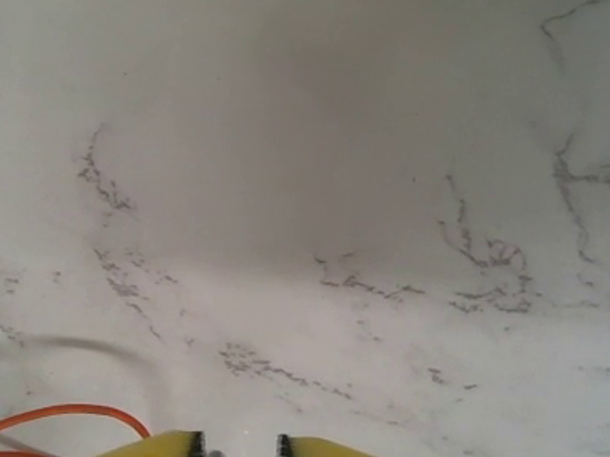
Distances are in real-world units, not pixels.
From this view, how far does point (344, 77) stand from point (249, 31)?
22 millimetres

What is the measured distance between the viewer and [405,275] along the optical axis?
14.1cm

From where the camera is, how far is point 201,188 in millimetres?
135

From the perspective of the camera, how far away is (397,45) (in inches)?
5.31

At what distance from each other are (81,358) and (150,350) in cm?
1.6

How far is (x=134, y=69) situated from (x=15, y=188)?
3.7cm

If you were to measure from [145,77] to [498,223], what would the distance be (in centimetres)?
8.2

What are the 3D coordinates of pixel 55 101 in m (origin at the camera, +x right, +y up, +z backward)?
(-0.053, 0.027, -0.131)

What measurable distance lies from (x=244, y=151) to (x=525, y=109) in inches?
2.36

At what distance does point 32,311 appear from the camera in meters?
0.14

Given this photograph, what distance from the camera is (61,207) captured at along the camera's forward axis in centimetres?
13.3

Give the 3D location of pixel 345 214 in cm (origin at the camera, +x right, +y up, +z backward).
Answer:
(0.8, 0.3, -13.8)

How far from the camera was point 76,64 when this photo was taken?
0.13m

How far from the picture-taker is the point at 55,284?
0.444 ft

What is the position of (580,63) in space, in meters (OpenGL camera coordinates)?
(0.057, 0.035, -0.138)

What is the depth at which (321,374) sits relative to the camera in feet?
0.47

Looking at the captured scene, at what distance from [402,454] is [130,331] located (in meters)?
0.07

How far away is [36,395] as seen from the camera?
0.453ft
